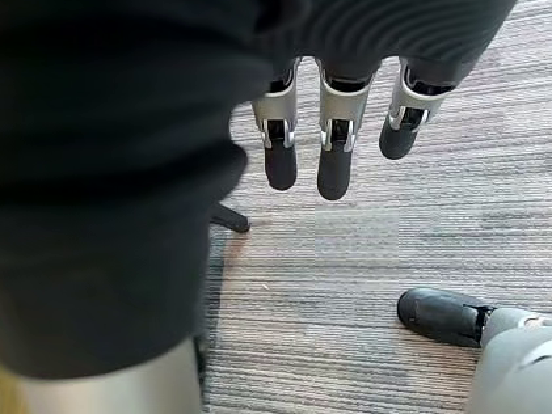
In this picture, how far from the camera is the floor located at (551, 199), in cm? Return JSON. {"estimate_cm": 49.5}
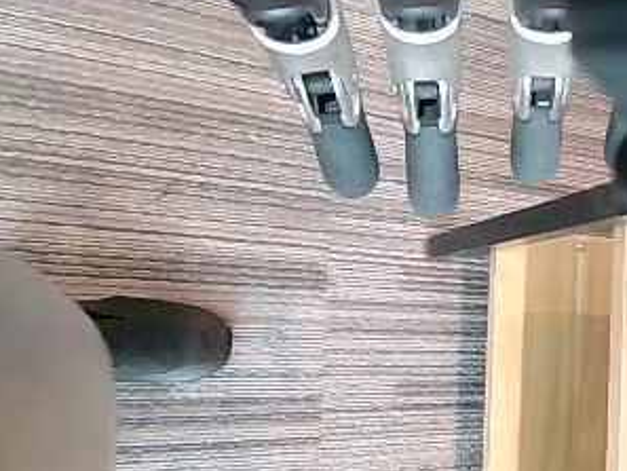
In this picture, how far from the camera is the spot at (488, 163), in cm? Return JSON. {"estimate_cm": 65.2}
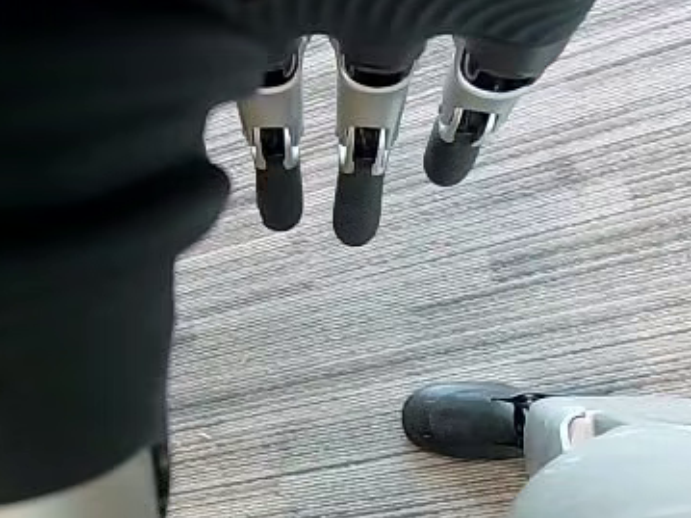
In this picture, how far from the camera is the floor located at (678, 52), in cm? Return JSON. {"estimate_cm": 55.6}
